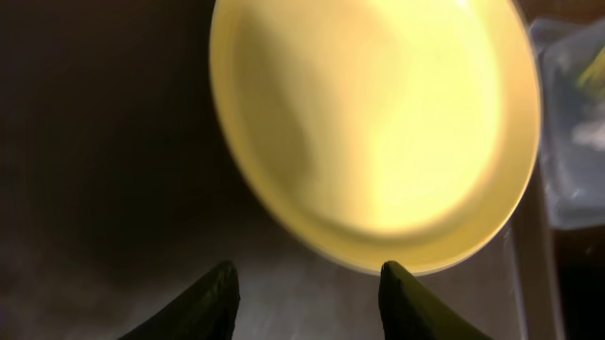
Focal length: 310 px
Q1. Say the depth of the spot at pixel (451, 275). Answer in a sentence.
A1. The spot at pixel (451, 275) is at a depth of 172 mm.

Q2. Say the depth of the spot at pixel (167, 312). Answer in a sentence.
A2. The spot at pixel (167, 312) is at a depth of 64 mm.

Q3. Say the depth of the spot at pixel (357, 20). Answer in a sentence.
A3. The spot at pixel (357, 20) is at a depth of 162 mm.

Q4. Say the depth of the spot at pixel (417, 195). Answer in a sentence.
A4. The spot at pixel (417, 195) is at a depth of 165 mm.

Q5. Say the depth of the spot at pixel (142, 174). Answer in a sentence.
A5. The spot at pixel (142, 174) is at a depth of 122 mm.

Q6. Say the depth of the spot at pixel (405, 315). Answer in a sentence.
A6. The spot at pixel (405, 315) is at a depth of 65 mm.

